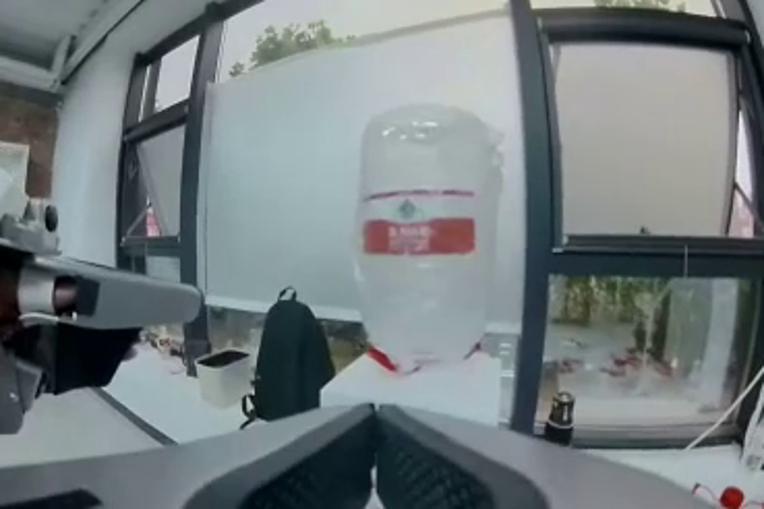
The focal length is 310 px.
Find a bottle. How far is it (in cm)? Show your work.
Location: (429, 183)
Edge pixels: (417, 368), (435, 106)
Size in pixels = √((435 - 417)² + (368 - 106)²) = 263 px
Physical size ≈ 43.3 cm
Depth = focal length · physical size / size in pixels = 310 · 43.3 / 263 = 51.0 cm
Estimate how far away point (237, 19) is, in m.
1.563
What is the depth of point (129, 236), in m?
1.880
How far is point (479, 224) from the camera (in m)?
0.491
